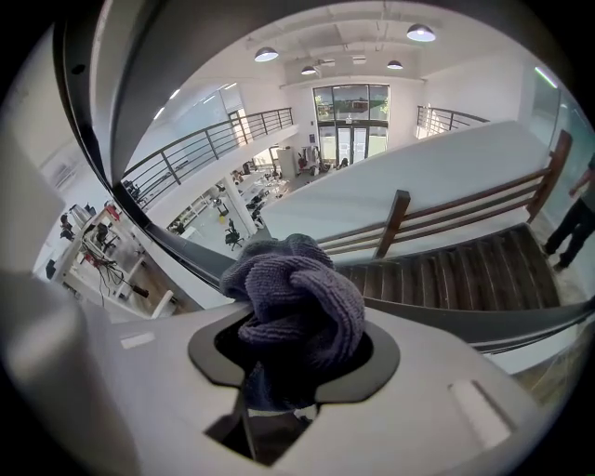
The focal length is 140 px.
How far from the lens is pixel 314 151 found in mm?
5711

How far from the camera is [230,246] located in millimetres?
4428

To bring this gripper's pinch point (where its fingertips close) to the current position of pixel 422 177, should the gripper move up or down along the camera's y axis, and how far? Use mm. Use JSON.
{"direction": "up", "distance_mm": 548}

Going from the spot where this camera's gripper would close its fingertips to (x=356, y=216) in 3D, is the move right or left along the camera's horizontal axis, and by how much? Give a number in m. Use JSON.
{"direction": "right", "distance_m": 0.697}

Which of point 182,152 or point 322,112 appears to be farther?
point 322,112

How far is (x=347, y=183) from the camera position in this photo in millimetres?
1290

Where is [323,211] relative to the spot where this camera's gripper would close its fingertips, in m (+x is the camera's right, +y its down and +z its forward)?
(0.336, -0.332, 1.557)

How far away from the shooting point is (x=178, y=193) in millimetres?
2127

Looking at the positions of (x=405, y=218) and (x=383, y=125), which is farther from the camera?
(x=383, y=125)

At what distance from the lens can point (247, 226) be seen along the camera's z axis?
4136 mm

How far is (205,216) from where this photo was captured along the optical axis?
6.151 m

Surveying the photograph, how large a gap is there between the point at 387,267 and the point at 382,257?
137mm

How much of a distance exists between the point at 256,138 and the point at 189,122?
9.404 ft

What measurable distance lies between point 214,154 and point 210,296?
3354 mm

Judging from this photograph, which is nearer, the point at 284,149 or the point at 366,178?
the point at 366,178

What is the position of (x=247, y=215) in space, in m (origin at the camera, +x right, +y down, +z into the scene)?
(-1.392, -0.564, 3.955)

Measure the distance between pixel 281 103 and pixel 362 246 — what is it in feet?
19.802

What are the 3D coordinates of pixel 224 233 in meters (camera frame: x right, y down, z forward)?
(-2.656, -0.030, 4.937)

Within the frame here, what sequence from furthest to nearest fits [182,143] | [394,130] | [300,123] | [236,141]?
[300,123]
[394,130]
[236,141]
[182,143]

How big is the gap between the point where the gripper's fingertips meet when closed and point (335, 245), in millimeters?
1925

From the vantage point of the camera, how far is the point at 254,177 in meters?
4.376

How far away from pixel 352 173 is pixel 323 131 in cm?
563.8

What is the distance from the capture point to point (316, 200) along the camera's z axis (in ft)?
5.207

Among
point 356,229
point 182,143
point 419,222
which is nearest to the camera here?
point 419,222

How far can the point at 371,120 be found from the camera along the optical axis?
13.720 feet

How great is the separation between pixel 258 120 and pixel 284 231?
3986mm

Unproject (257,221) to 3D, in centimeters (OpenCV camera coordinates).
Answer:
(-121.2, -41.5, 443.3)
